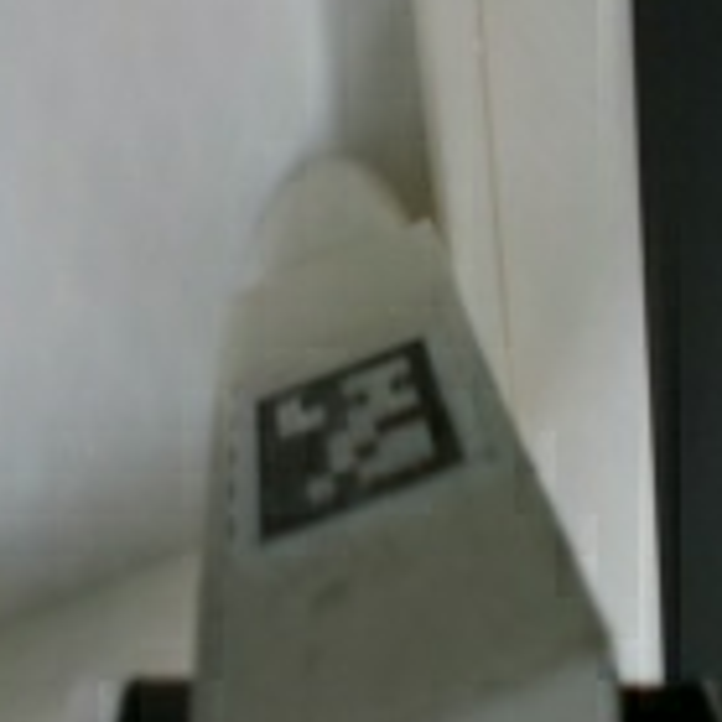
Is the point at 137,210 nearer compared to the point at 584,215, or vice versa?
the point at 584,215

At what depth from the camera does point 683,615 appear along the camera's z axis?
17.1 centimetres

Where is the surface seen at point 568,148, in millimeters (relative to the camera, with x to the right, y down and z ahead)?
(30, -17, 118)

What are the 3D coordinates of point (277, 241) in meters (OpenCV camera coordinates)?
(-0.014, -0.011, 0.138)

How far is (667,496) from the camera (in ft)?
0.542

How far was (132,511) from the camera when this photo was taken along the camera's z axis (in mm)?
154

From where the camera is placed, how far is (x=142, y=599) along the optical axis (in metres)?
0.148

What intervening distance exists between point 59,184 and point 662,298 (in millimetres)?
110

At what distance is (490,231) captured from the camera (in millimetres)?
120

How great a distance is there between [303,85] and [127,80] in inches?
1.17

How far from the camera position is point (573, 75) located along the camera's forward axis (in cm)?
11.6

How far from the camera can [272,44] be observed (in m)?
0.137

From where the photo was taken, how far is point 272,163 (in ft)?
0.466

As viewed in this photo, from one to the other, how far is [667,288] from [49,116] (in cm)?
11.3

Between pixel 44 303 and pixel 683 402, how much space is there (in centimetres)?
12.0

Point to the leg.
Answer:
[392,506]

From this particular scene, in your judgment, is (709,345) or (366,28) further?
(709,345)
